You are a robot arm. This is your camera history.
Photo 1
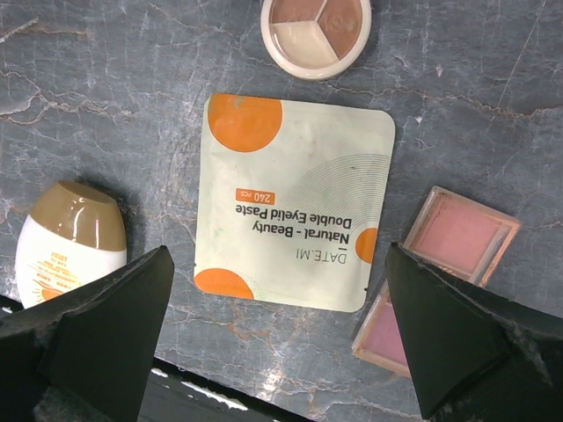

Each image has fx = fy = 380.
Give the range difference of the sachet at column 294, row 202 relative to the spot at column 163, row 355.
Looks like -3.8 cm.
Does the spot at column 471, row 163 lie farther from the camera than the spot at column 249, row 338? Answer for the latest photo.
No.
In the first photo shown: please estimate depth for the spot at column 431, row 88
Estimated at 18.5 cm.
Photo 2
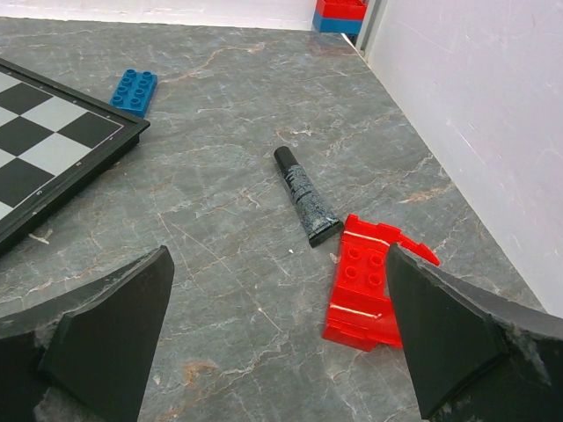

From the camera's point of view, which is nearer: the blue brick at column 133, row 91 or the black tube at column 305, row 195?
The black tube is closer.
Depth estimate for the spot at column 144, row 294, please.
Depth: 11.8 cm.
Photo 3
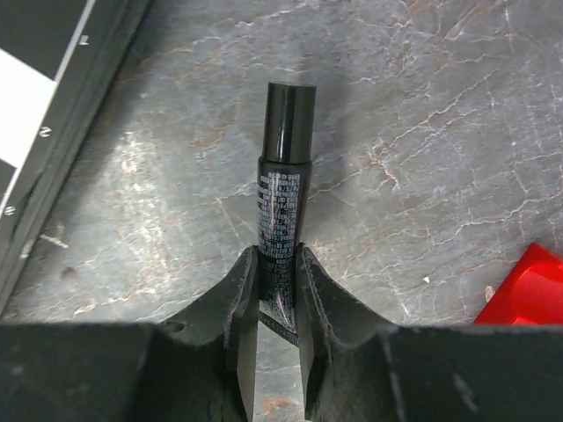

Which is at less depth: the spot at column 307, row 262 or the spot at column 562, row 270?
That would be the spot at column 307, row 262.
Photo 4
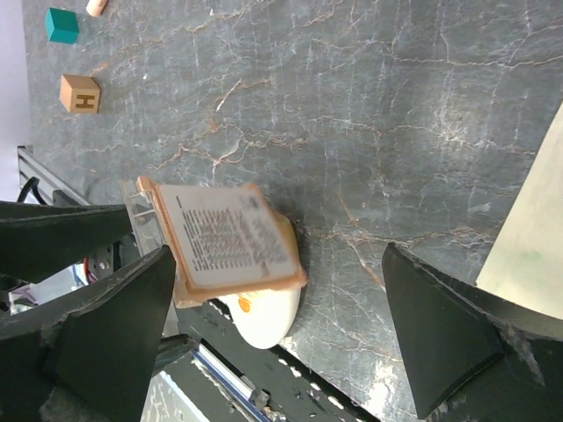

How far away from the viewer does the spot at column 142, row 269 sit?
Approximately 11.6 cm.
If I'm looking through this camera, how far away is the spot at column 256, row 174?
Around 25.6 cm.
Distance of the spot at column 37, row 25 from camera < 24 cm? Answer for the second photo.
No.
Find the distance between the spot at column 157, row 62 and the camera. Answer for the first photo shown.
It's roughly 19.7 cm from the lens.
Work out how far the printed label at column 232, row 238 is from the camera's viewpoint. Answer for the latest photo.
Roughly 18.9 cm from the viewpoint.
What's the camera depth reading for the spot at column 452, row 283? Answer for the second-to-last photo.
The camera is 17.8 cm from the spot at column 452, row 283.
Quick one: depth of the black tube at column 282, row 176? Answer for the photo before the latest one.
Looks like 12.2 cm.
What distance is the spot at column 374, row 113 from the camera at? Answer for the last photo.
That's 19.0 cm.
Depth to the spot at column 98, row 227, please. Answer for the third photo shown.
Its depth is about 16.9 cm.
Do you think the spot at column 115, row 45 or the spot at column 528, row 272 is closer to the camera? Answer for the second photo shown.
The spot at column 528, row 272 is nearer the lens.
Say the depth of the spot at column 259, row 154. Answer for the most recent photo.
I'd say 25.2 cm.
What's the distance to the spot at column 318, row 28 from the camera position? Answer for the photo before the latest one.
That's 14.0 cm.
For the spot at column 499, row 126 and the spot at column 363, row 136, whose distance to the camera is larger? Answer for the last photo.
The spot at column 363, row 136 is the farther one.
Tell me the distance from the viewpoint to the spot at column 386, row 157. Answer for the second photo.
It's about 37.5 cm away.
